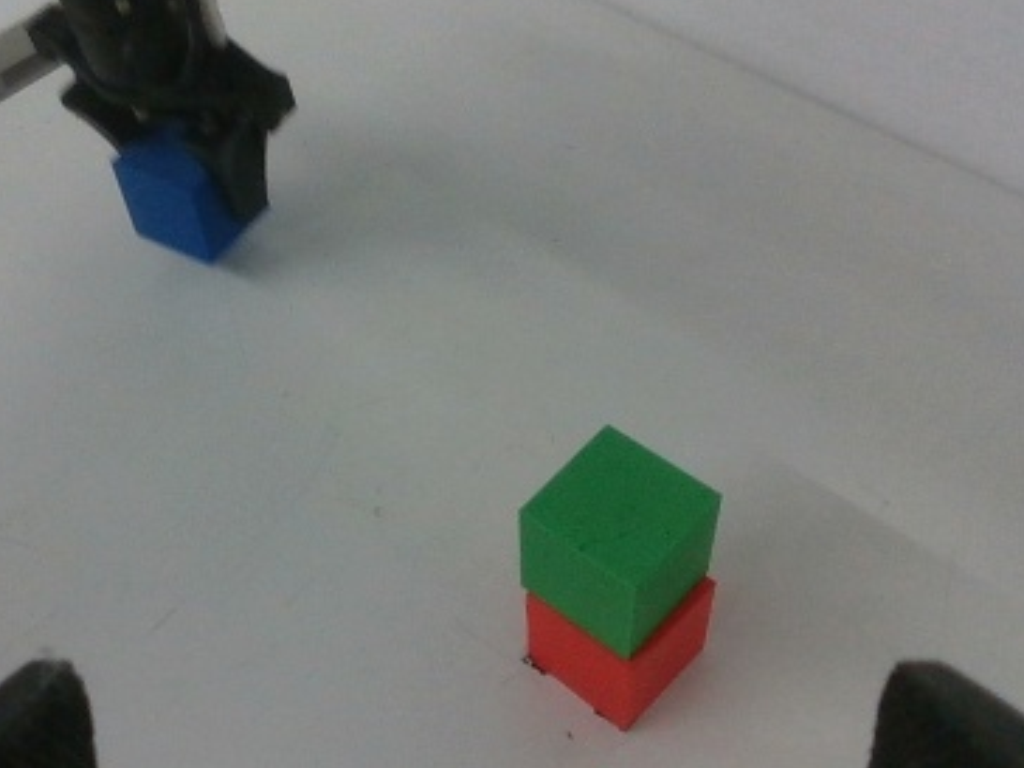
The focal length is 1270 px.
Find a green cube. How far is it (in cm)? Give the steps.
Position in the image: (620, 519)
Edge pixels: (546, 486), (689, 590)
Size in pixels = sqrt((689 - 546)^2 + (590 - 486)^2) = 177 px
Actual size ≈ 6.4 cm
Depth = focal length * actual size / size in pixels = 1270 * 6.4 / 177 = 45.9 cm
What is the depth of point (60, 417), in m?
0.604
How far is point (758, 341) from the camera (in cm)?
60.3
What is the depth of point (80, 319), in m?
0.642
